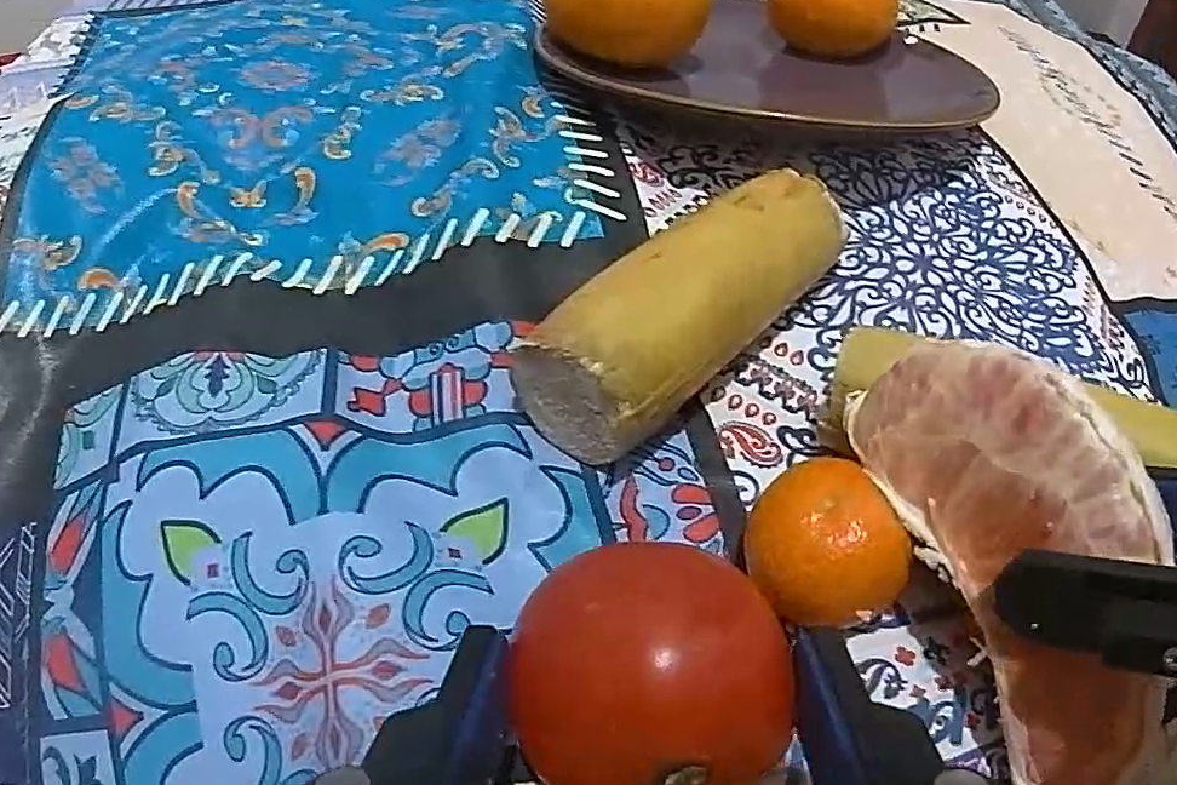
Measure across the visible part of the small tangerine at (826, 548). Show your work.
Physical span ~ 3.6 cm
Endpoints: (775, 478), (876, 617)
Apparent span = sqrt((876 - 775)**2 + (617 - 478)**2) = 172 px
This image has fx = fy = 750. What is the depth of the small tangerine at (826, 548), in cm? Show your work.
Depth = focal length * physical span / apparent span = 750 * 3.6 / 172 = 15.7 cm
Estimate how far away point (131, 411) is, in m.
0.164
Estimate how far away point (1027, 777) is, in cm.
13.0
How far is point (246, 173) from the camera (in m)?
0.214
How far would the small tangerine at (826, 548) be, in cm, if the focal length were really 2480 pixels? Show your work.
Depth = focal length * physical span / apparent span = 2480 * 3.6 / 172 = 51.9 cm
